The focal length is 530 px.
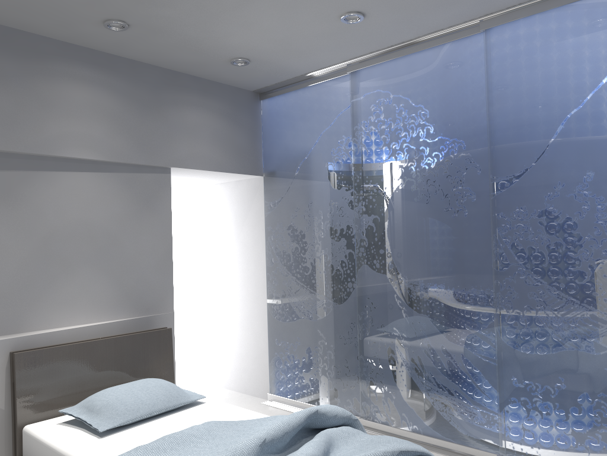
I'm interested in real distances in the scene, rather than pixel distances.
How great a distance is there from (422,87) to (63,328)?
112 inches

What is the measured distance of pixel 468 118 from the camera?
3.34 m

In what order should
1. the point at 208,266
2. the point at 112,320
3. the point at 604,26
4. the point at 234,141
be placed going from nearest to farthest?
the point at 604,26 < the point at 112,320 < the point at 234,141 < the point at 208,266

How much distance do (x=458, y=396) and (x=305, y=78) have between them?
2681 mm

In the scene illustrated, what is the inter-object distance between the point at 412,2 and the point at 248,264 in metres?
2.73

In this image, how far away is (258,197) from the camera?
4.78m

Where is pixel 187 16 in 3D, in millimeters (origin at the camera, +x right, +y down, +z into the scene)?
(-682, -1243, 3092)

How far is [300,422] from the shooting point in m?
2.45

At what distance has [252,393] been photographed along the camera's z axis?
15.9 feet

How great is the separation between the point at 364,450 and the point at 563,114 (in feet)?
6.86

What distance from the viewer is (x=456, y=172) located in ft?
11.1

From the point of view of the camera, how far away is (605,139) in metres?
2.79

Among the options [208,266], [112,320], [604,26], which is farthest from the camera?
[208,266]

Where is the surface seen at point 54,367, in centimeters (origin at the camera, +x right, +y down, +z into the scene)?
(-148, 83, 313)

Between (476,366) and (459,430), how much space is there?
0.46m

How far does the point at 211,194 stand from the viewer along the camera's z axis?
5.26 m

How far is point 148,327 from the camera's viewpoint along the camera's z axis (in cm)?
381

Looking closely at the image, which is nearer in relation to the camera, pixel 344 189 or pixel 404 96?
pixel 404 96

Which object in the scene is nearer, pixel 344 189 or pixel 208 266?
pixel 344 189

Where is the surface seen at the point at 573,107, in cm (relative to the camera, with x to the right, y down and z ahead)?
(149, -66, 290)

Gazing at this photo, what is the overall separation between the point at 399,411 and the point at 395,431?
0.49 ft

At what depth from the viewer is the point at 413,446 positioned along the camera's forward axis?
2292 mm

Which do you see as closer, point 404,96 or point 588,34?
point 588,34
